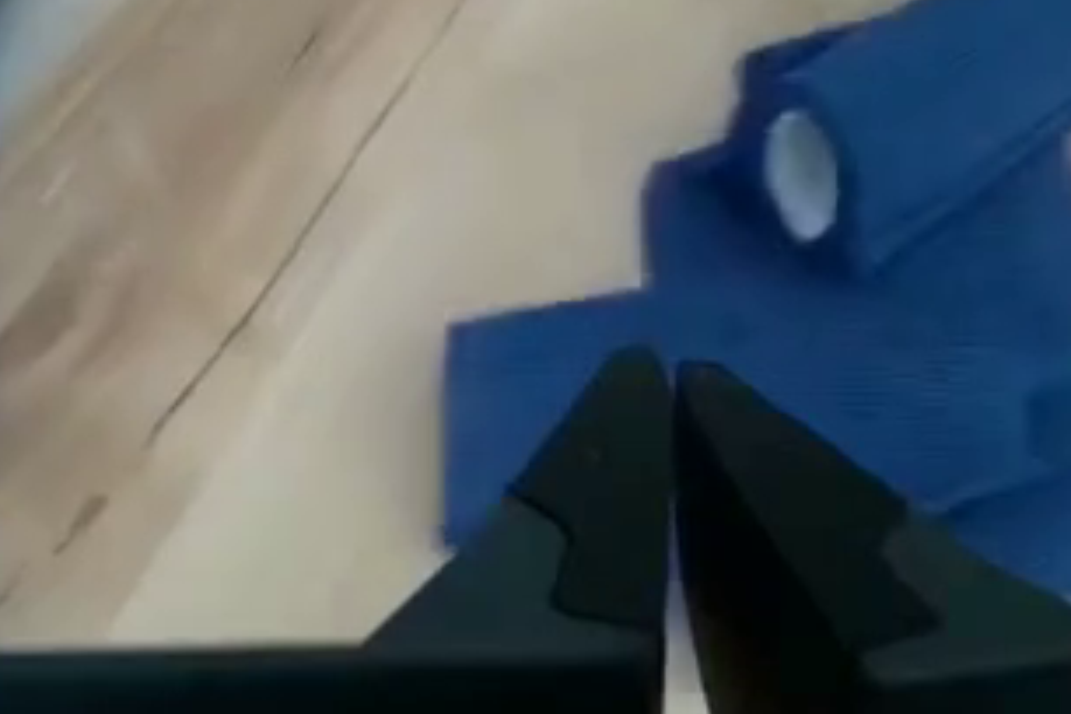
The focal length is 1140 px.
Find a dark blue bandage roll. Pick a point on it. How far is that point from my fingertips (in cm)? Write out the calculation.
Where the fingertips would meet: at (672, 400), depth ≈ 10.9 cm
Dark blue bandage roll: at (880, 134), depth ≈ 20.8 cm
Forward = object depth − fingertip depth = 20.8 − 10.9 = 9.9 cm
Right of the fingertips ≈ 4.8 cm
Down from the fingertips ≈ -3.2 cm
Distance = √(forward² + right² + down²) = √(9.9² + 4.8² + (-3.2)²) = 11.5 cm
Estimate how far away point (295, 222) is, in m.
0.21
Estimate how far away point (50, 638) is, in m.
0.17
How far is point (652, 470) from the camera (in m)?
0.08
